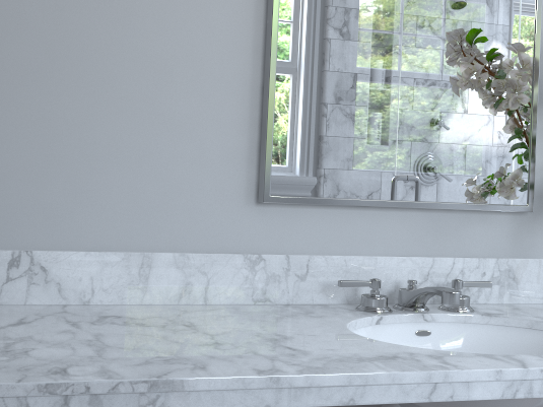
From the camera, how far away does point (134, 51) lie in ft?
6.14

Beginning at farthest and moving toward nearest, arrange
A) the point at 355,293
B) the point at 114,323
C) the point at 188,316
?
the point at 355,293 → the point at 188,316 → the point at 114,323

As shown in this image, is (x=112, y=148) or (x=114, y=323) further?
(x=112, y=148)

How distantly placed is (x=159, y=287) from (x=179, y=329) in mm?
268

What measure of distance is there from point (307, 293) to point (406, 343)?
24 centimetres

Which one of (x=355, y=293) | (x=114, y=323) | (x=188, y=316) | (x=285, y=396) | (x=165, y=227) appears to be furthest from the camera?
(x=355, y=293)

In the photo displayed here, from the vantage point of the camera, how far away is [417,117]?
2.08 m

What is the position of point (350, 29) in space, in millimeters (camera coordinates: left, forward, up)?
(-178, 2010, 390)

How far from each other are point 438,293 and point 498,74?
0.59 metres

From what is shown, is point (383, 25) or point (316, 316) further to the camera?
point (383, 25)

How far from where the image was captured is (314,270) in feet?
6.63

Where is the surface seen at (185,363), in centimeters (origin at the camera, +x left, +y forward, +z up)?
(13, 137, -24)

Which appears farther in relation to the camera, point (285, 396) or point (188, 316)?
point (188, 316)

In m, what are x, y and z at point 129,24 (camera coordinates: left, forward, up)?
(0.30, 1.86, 0.38)

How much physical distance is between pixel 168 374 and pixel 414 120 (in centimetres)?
101

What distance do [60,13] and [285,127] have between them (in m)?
0.54

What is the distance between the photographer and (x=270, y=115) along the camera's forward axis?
6.41 ft

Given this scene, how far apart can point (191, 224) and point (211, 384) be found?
675 millimetres

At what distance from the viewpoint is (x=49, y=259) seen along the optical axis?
1818 mm

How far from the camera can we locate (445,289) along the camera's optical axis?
190 cm

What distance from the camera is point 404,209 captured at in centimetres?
211

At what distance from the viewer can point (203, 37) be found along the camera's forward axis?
75.6 inches

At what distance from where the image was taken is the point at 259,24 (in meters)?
1.96
